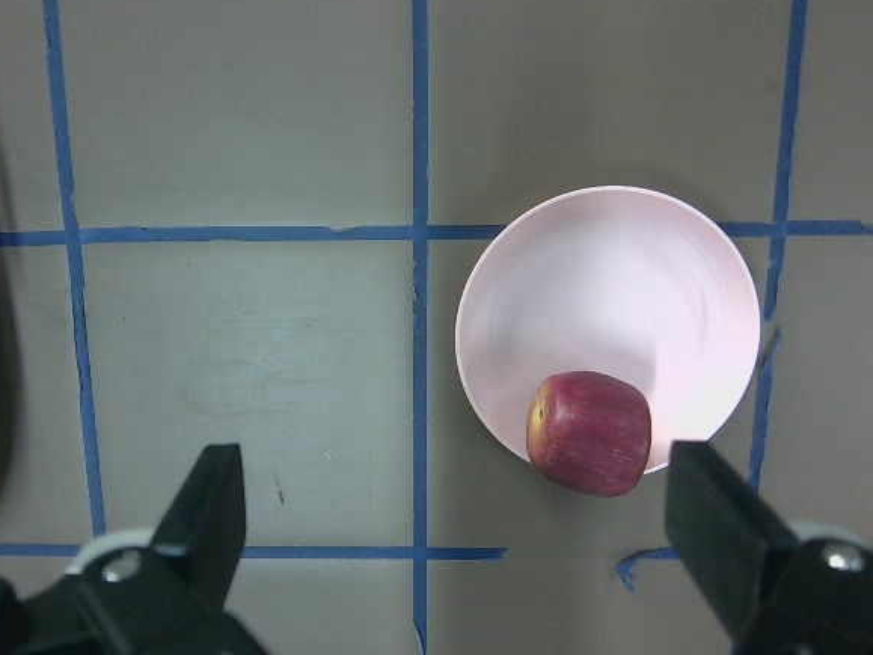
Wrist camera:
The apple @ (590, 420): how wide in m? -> 0.077 meters.
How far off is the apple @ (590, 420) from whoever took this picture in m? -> 0.421 meters.
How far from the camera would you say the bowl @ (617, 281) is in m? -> 0.474 meters.
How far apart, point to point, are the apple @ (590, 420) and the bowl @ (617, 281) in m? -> 0.104 meters.
